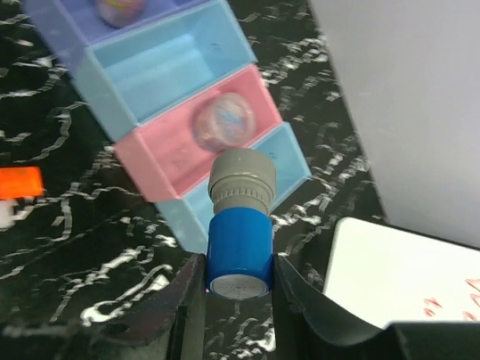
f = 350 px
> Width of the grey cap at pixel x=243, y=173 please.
3.1 centimetres.
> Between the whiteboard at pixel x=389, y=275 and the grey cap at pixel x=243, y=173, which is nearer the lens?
The grey cap.
